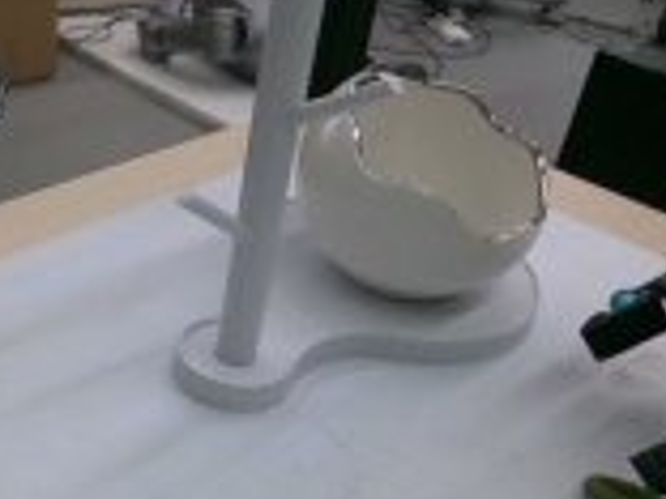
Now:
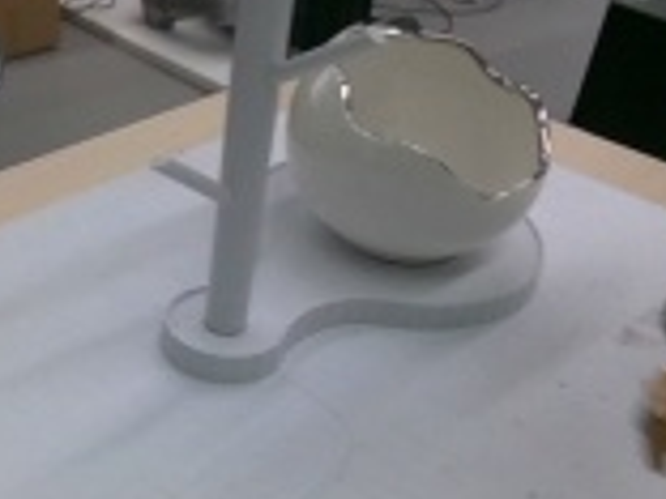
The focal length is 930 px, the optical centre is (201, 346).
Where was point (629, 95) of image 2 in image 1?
[621, 144]
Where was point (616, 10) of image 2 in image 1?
[603, 59]
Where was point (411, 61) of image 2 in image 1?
[419, 107]
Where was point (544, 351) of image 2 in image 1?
[541, 389]
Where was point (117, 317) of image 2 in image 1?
[130, 345]
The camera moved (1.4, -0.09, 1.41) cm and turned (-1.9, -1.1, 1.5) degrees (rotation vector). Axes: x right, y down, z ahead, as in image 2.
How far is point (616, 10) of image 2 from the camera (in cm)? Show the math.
Same point in image 1: (603, 59)
Lens distortion: small
Corrected for the turn = (603, 59) rotated by (1.9, 1.1, -1.5) degrees = (621, 11)
Disparity in x = 621 − 616 = 5 px, too small to triangulate
Depth by eye ≈ 208.0 cm
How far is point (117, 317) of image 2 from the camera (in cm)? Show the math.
Same point in image 1: (130, 345)
Lens distortion: small
Corrected for the turn = (130, 345) rotated by (1.9, 1.1, -1.5) degrees = (147, 316)
Disparity in x = 147 − 117 = 30 px
Pixels from centre = 147 − 201 = -54 px
Depth = (focal length × move right − pixels from centre × move ahead) ÷ disparity = (930 × 1.4 − (-54) × 1.41) ÷ 30 = (1302 − (-76.14)) ÷ 30 = 1378.14 ÷ 30 = 45.9 cm
